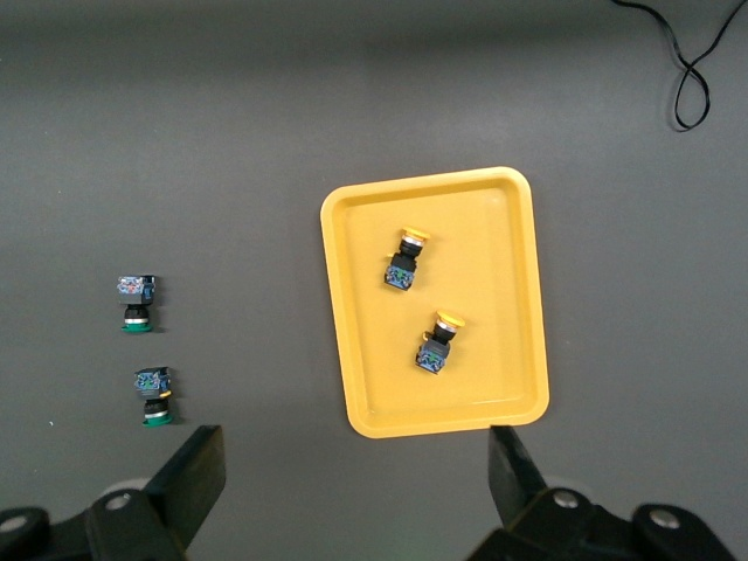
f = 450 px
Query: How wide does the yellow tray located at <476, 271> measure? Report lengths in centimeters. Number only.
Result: 26.8
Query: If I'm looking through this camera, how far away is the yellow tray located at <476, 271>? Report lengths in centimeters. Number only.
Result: 60.3
